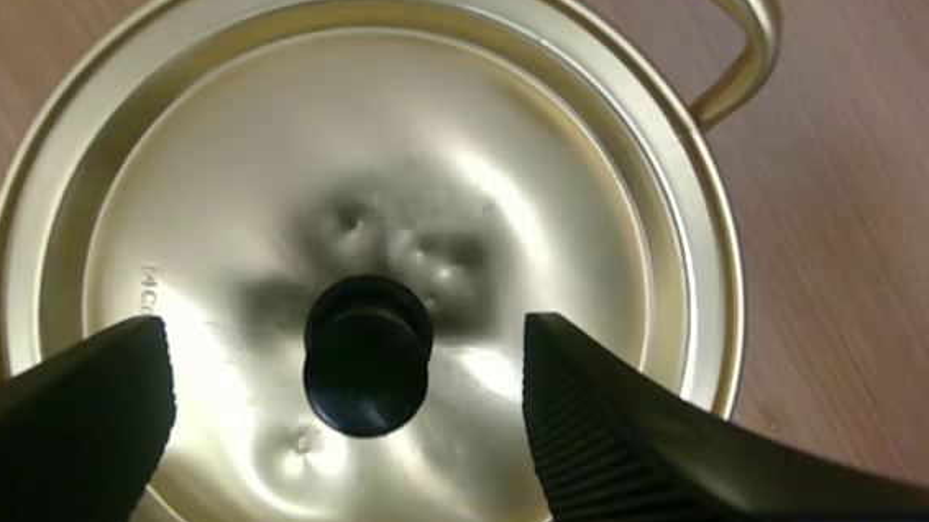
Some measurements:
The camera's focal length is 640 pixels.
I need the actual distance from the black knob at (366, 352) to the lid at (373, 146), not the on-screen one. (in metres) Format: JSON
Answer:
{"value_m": 0.050}
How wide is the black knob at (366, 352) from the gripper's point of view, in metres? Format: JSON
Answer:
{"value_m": 0.022}
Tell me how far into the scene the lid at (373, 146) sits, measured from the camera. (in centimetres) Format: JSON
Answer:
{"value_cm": 14.8}
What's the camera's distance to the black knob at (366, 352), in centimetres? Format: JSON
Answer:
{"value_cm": 11.6}
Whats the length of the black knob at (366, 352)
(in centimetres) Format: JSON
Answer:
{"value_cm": 3.3}
